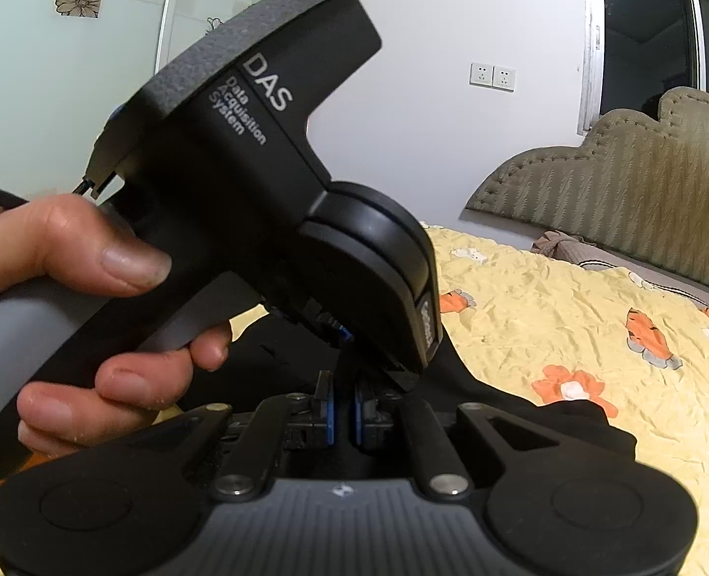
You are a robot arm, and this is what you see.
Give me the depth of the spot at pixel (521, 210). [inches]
49.5 in
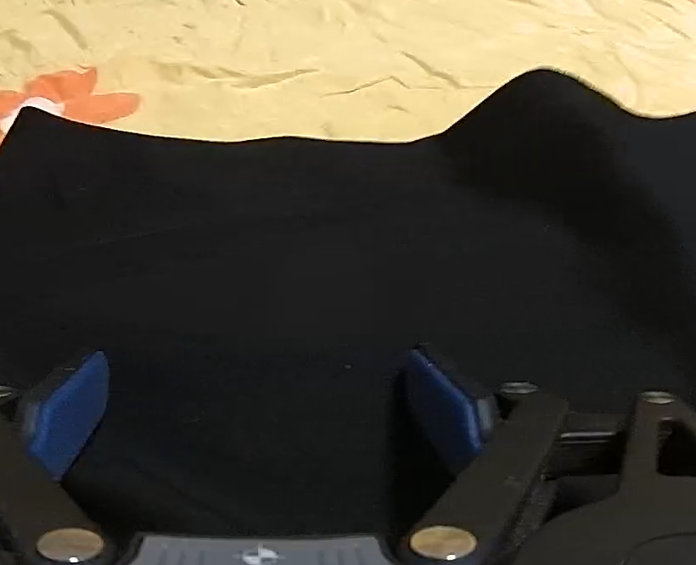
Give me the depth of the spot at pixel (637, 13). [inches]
15.8 in
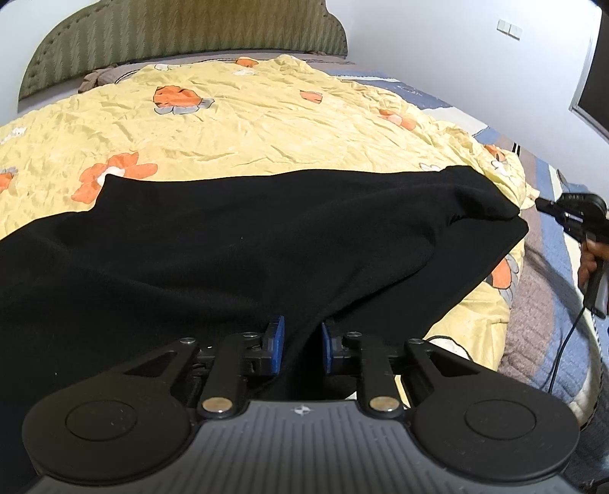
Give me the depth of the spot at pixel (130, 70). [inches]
28.3 in
